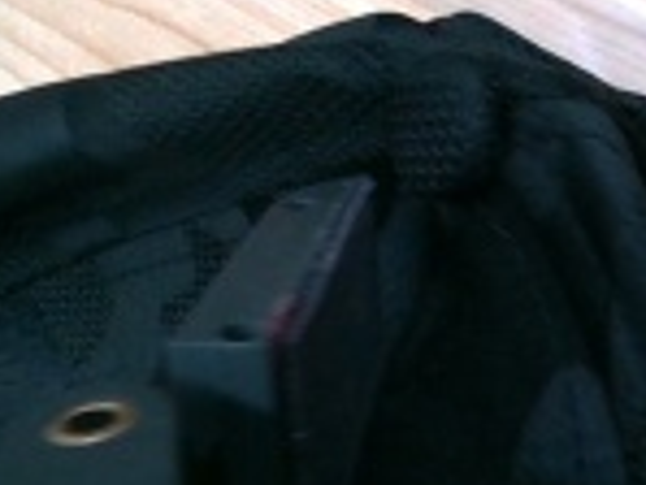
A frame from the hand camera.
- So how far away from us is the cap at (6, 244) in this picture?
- Around 5.4 inches.
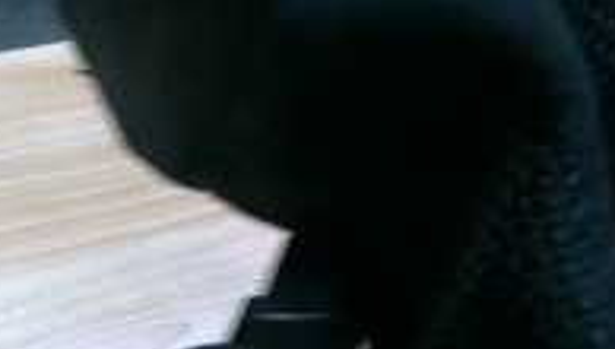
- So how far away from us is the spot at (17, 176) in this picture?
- Around 14.7 inches.
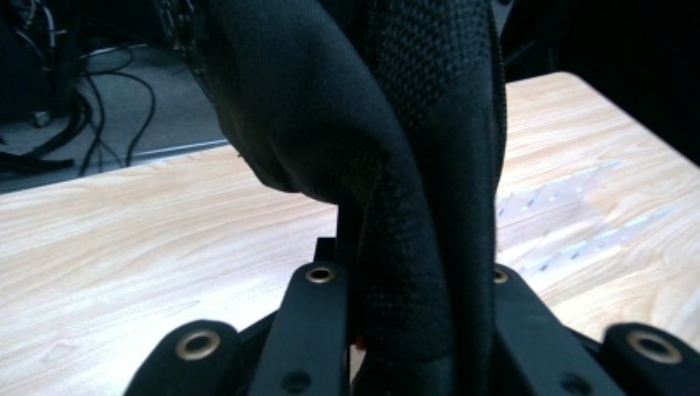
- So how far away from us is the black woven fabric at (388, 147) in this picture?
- Around 2.4 inches.
